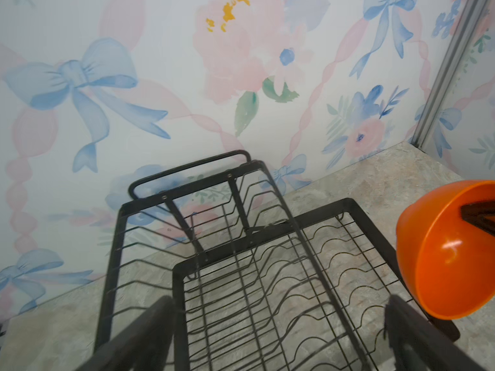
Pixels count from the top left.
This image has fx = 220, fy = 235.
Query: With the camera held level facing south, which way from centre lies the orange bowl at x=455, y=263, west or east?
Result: West
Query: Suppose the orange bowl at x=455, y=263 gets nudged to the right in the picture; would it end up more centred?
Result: No
